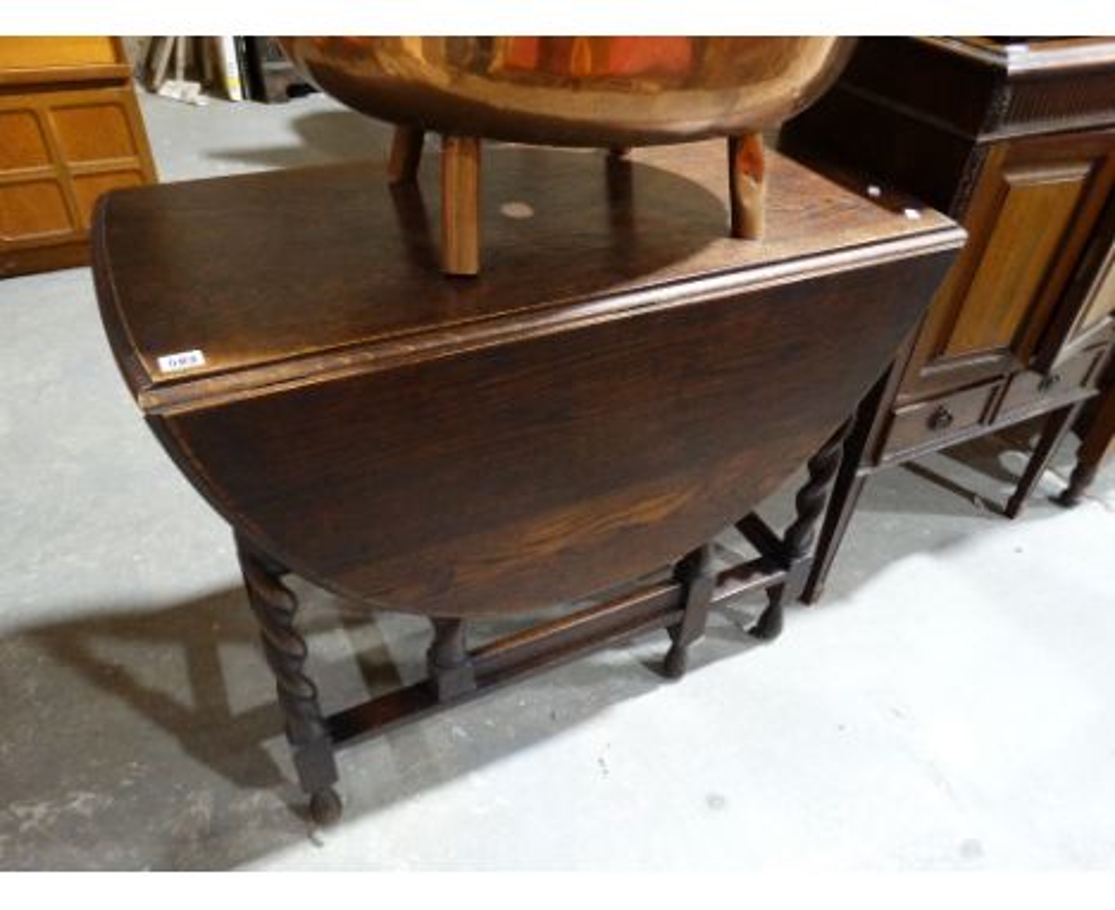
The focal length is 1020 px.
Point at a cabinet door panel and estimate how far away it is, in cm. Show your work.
Position in the image: (1016, 256)
Opposite edges: (966, 353), (1068, 167)
Size in the image = sqrt((1068 - 966)^2 + (353 - 167)^2) = 212 px
Physical size: about 32.8 cm
Distance from the camera = focal length * physical size / size in the image = 1020 * 32.8 / 212 = 157.8 cm
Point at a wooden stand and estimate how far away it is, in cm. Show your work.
Position in the image: (508, 394)
Opposite edges: (151, 422), (887, 358)
Size in the image = sqrt((887 - 151)^2 + (422 - 358)^2) = 739 px
Physical size: about 87.8 cm
Distance from the camera = focal length * physical size / size in the image = 1020 * 87.8 / 739 = 121.2 cm
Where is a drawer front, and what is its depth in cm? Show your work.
Position in the image: (937, 420)
Opposite edges: (882, 446), (999, 387)
Size in the image = sqrt((999 - 882)^2 + (446 - 387)^2) = 131 px
Physical size: about 22.6 cm
Distance from the camera = focal length * physical size / size in the image = 1020 * 22.6 / 131 = 176.0 cm
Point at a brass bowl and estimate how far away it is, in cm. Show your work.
Position in the image: (572, 103)
Opposite edges: (310, 79), (820, 94)
Size in the image = sqrt((820 - 310)^2 + (94 - 79)^2) = 510 px
Physical size: about 49.3 cm
Distance from the camera = focal length * physical size / size in the image = 1020 * 49.3 / 510 = 98.6 cm
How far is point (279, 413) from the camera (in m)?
1.017
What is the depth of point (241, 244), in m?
1.184
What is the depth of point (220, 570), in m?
1.938
